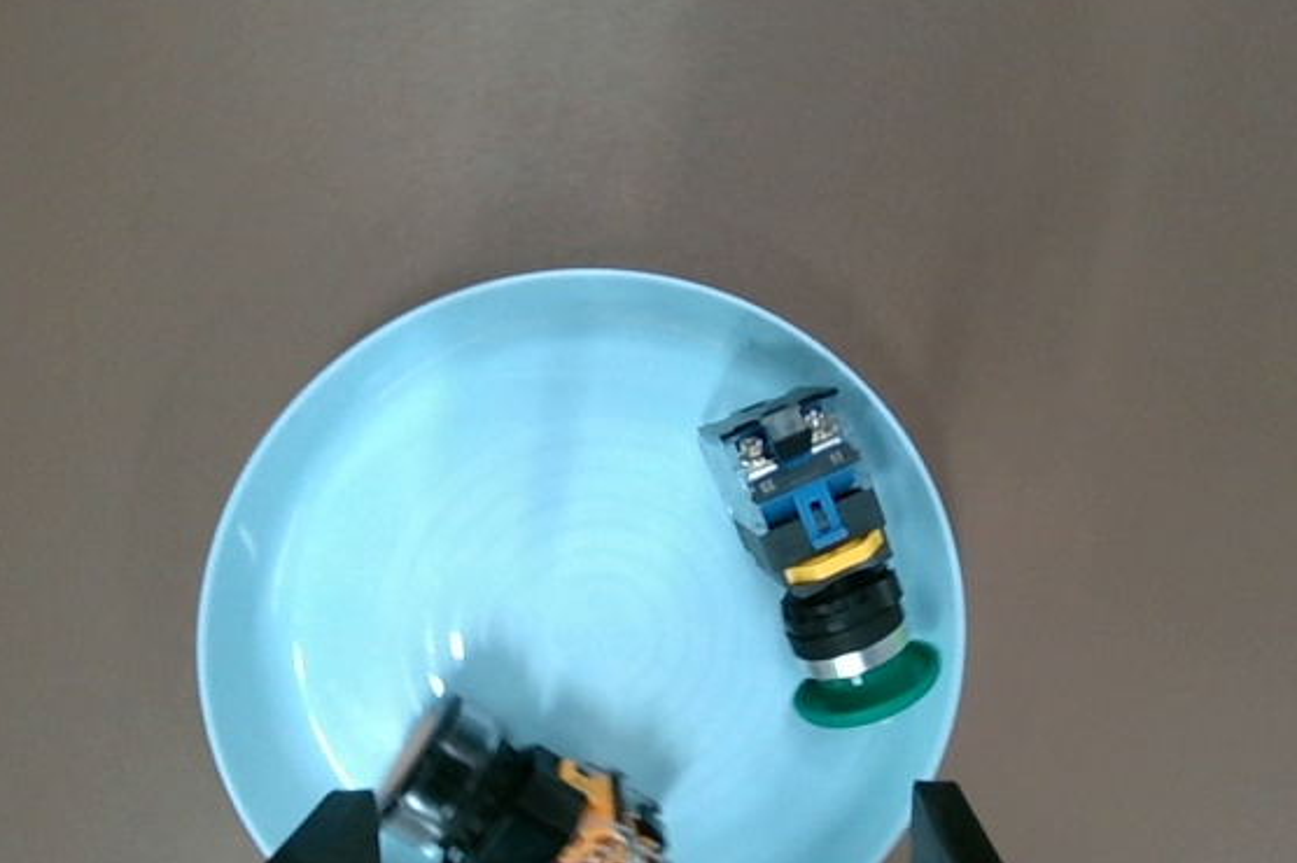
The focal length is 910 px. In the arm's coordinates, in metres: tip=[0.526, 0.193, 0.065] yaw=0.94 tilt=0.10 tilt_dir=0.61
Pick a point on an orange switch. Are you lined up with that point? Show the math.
Orange switch: pixel (530, 833)
Spot straight below the gripper: (639, 666)
Offset right in the image ≈ -0.028 m
Offset up in the image ≈ -0.030 m
Image right, in the arm's axes = (cos(yaw), sin(yaw)) = (cos(0.94), sin(0.94)) = (0.590, 0.808)
Image up, in the arm's axes = (-sin(yaw), cos(yaw)) = (-0.808, 0.590)
Move = offset right × image right + offset up × image up = -0.028 × (0.590, 0.808) + (-0.030) × (-0.808, 0.590) = (0.008, -0.040) m
Target = tip + move = (0.526, 0.193) + (0.008, -0.040) = (0.534, 0.153) m
Distance to move = √(0.008² + (-0.040)²) = 0.041 m
Lined up (within 0.02 m)? 0.041 ≥ 0.02, so no
